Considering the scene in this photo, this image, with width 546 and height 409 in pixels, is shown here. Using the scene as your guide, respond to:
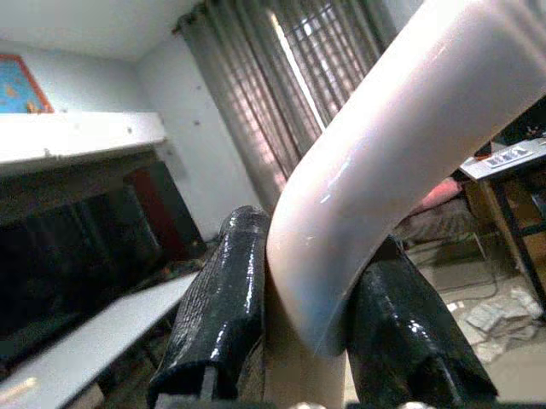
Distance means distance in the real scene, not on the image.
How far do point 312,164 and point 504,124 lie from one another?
36 millimetres

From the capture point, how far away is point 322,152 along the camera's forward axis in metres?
0.07

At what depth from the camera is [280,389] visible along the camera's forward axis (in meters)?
0.07

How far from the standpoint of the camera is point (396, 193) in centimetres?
6.1

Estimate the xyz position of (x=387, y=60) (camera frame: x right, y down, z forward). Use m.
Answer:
(0.021, -0.025, 0.062)

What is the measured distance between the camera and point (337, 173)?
0.06m

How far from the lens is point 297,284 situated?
65 mm

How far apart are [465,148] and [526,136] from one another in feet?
4.21

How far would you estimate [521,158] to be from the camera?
943 mm

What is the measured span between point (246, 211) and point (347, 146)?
0.116 ft

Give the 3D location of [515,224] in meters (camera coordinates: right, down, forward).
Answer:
(0.673, 0.067, 0.954)

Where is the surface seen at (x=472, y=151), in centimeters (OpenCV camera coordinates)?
(3.7, -0.9, 6.4)

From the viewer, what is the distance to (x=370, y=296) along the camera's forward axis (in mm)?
61

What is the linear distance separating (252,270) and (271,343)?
0.71 inches

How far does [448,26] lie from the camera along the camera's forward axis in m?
0.06

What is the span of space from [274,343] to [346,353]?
0.049 feet

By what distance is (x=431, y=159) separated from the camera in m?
0.06

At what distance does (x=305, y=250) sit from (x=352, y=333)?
0.064 feet
